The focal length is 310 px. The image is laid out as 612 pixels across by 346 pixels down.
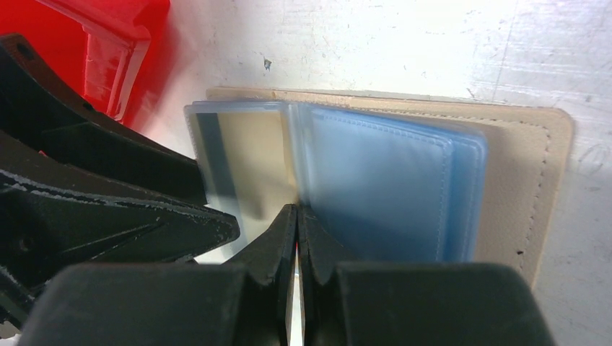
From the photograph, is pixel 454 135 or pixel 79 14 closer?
pixel 454 135

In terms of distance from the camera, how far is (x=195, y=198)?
17.7 centimetres

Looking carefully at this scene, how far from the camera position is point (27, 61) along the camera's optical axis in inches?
5.22

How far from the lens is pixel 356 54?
0.101 metres

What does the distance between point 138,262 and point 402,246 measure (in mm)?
111

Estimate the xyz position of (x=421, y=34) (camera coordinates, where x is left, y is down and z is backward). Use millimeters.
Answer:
(-32, -37, -84)

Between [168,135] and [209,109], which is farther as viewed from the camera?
[168,135]

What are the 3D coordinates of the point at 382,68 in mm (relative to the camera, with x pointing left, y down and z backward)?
(-24, -32, -97)

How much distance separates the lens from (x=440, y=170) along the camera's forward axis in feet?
0.294

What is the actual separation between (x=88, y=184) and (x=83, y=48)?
0.179 meters

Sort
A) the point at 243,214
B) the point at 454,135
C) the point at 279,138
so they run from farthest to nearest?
the point at 243,214
the point at 279,138
the point at 454,135

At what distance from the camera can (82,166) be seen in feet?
0.495

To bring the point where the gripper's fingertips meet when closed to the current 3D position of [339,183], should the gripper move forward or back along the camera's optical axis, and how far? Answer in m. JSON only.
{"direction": "back", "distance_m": 0.026}

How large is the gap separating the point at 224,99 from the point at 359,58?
9.4cm

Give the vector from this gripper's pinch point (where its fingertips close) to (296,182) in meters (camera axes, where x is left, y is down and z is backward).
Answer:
(0.000, -0.014, 0.005)

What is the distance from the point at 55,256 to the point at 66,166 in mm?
37

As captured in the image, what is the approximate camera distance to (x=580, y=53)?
0.063 metres

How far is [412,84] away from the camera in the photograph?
0.091 metres

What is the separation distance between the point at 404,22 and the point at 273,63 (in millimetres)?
61

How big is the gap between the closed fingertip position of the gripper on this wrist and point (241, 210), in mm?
40

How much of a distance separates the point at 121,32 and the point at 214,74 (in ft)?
0.154

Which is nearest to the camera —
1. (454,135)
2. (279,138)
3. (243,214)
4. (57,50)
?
(454,135)

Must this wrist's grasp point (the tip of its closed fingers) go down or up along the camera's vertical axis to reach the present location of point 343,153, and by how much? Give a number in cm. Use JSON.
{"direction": "up", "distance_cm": 2.5}

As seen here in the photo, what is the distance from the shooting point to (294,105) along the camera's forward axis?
12.9 centimetres

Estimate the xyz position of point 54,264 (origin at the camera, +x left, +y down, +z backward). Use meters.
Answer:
(0.098, 0.036, -0.121)

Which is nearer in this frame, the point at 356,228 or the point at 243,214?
the point at 356,228

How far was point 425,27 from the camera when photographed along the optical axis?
0.083 meters
